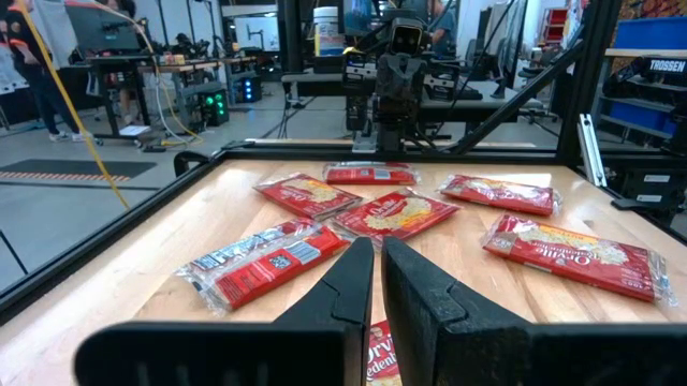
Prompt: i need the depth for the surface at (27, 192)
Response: Looks like 276.6 centimetres.

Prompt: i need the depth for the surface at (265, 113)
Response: Looks like 513.5 centimetres.

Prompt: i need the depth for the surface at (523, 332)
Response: Looks like 3.6 centimetres.

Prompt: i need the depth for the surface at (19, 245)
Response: Looks like 202.4 centimetres.

